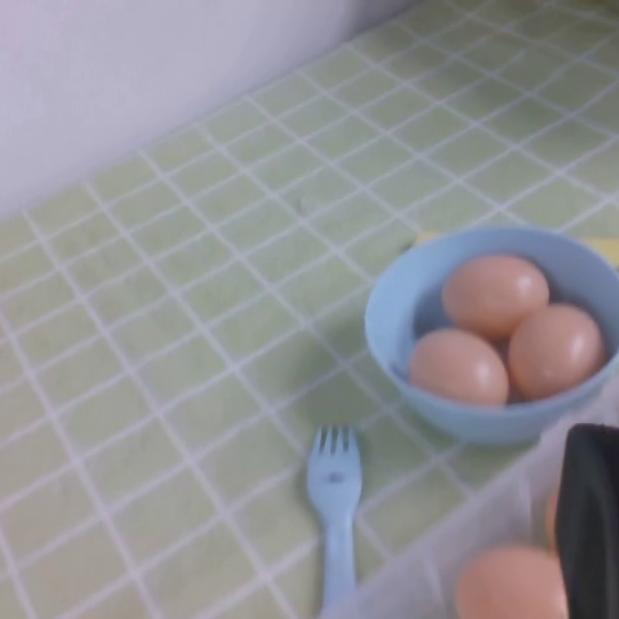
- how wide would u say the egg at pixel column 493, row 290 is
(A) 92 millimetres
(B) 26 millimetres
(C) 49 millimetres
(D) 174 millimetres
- C
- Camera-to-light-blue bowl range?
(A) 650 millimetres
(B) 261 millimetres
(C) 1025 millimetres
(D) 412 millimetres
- D
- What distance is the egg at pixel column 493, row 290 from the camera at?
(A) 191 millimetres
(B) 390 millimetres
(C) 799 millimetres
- B
